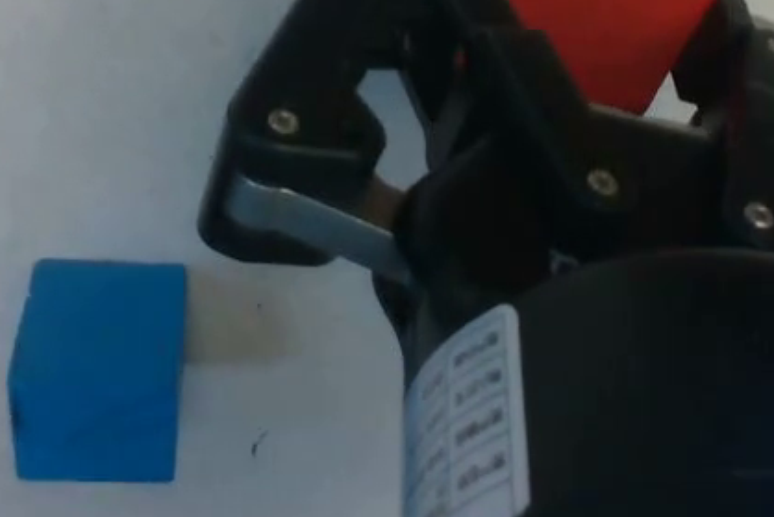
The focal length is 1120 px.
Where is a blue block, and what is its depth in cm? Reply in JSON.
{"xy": [97, 365], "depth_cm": 33.8}
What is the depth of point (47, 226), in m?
0.358
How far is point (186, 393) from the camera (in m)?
0.411
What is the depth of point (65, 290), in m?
0.358
